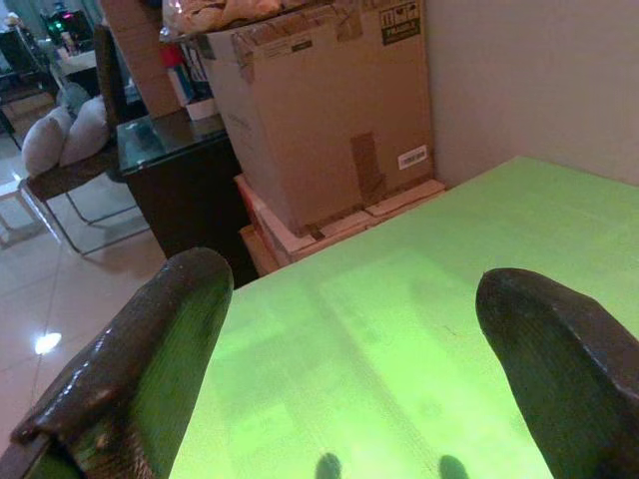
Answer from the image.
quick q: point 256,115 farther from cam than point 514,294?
yes
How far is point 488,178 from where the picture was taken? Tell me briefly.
About 58.3cm from the camera.
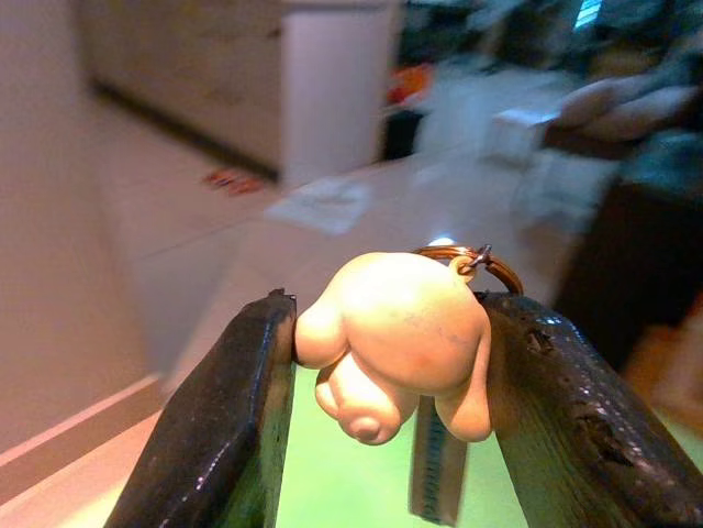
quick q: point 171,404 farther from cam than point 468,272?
no
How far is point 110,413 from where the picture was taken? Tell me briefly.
About 87.0cm from the camera.
